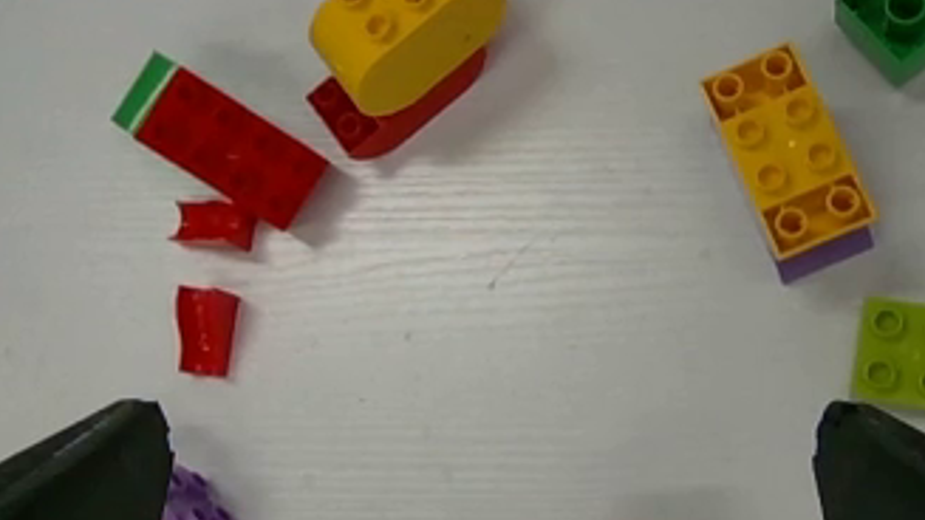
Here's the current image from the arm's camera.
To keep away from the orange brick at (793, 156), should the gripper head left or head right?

Left

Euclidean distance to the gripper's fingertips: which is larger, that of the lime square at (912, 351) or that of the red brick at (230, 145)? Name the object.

The red brick

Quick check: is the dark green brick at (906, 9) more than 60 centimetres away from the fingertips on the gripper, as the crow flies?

No

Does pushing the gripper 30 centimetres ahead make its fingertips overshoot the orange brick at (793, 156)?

Yes

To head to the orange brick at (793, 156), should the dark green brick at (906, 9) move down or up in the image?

Down

